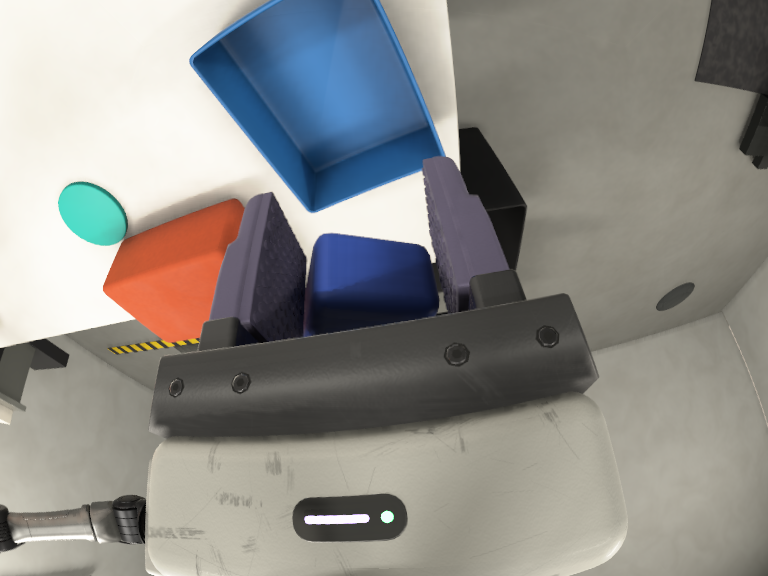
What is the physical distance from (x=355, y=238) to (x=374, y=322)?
3.0 centimetres

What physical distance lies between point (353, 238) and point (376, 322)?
0.030m

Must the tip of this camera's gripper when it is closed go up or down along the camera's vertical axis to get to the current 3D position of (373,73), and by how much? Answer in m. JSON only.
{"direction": "up", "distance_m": 0.141}

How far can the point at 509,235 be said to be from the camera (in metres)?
1.127

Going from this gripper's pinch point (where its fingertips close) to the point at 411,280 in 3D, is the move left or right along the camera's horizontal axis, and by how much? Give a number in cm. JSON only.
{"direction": "right", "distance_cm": 1.9}

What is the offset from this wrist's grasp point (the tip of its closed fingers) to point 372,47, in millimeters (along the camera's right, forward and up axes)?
(1, 99, 154)

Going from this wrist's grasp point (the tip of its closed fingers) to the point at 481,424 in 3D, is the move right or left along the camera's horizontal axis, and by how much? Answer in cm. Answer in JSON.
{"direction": "right", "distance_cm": 2.6}

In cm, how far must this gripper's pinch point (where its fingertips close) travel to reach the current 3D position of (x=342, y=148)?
20.0

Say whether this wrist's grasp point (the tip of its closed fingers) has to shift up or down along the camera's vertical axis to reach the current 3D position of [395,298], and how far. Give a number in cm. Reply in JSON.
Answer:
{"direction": "down", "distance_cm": 3.1}

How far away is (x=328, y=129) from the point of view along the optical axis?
28.3 centimetres

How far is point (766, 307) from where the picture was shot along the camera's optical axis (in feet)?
7.114

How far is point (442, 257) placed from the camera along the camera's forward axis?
102mm

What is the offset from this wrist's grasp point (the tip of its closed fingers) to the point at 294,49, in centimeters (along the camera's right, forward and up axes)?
(-5.8, 9.3, 15.2)

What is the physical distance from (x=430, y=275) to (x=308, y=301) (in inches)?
1.69

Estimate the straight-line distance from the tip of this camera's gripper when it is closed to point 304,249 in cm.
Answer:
29.2

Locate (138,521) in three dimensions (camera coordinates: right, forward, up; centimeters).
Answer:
(-51.7, 51.2, -49.2)

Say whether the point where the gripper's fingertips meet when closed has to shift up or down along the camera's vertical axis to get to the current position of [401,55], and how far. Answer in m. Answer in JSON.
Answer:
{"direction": "up", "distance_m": 0.115}

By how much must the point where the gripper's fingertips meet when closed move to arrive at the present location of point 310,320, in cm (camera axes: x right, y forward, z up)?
(-1.5, -1.0, -3.8)

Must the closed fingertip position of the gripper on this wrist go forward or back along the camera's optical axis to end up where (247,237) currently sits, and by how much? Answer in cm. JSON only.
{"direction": "back", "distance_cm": 2.6}

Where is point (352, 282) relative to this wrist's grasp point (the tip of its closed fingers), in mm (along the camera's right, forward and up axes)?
(0, -17, -25)
